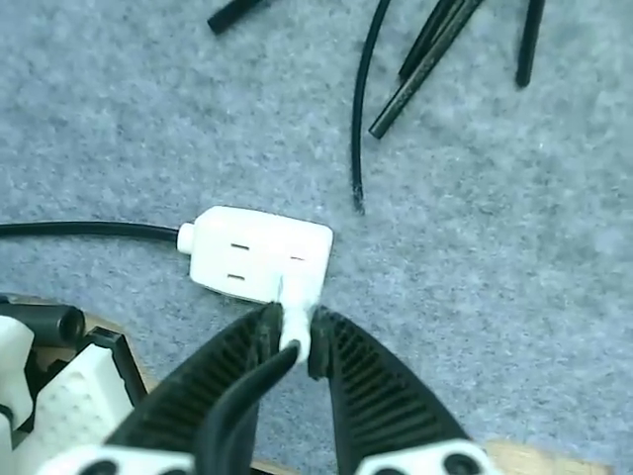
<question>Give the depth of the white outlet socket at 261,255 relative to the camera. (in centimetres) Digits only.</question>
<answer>16.1</answer>
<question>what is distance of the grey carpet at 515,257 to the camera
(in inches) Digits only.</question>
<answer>6.6</answer>
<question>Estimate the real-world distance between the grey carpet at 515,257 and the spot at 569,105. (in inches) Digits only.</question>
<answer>2.2</answer>
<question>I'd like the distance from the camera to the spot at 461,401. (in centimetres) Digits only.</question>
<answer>18.9</answer>
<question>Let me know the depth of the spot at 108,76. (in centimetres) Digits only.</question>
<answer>16.3</answer>
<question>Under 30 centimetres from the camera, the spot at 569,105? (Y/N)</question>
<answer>Y</answer>
